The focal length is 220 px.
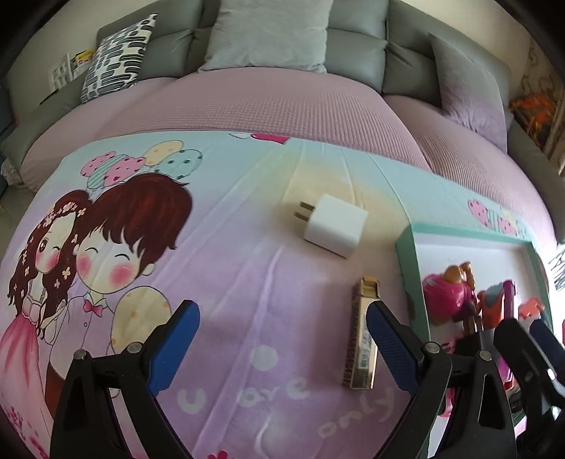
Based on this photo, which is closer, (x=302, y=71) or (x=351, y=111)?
(x=351, y=111)

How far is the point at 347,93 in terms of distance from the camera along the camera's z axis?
41.7 cm

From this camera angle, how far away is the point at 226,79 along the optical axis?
0.425m

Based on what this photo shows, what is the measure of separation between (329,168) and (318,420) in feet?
0.788

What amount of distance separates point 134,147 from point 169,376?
32.2cm

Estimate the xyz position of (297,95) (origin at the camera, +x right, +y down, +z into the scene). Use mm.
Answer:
(32, -305, 371)

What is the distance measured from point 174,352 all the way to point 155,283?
0.091 meters

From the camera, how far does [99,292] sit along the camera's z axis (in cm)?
13.8

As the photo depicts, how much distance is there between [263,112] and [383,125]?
0.230m

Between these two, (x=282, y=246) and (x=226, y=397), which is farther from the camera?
(x=282, y=246)

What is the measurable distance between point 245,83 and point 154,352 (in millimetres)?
537

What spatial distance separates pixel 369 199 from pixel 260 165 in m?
0.123

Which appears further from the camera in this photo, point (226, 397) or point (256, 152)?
point (256, 152)

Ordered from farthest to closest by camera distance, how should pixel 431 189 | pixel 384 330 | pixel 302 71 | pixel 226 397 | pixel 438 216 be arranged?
pixel 302 71 → pixel 431 189 → pixel 438 216 → pixel 226 397 → pixel 384 330

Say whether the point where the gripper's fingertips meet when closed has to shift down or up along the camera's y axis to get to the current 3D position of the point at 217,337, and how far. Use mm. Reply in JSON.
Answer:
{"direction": "down", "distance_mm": 30}

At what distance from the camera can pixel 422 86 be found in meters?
0.515

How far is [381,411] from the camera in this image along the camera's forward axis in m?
0.109

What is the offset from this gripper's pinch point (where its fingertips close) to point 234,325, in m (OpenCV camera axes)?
(-0.032, 0.022, 0.010)

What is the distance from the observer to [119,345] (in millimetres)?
121

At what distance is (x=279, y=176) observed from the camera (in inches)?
8.60

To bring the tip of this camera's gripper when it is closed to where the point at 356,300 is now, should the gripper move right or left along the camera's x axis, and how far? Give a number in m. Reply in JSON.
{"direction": "right", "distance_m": 0.057}

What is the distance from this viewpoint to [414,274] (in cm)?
14.3

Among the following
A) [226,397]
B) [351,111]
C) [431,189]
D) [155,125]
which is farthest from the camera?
[351,111]

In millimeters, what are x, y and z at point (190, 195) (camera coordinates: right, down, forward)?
(-90, -47, 197)

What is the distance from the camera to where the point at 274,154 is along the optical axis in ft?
0.790

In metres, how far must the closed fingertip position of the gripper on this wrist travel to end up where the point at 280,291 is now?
0.025

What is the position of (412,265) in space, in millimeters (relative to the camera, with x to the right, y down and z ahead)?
(103, 17, 147)
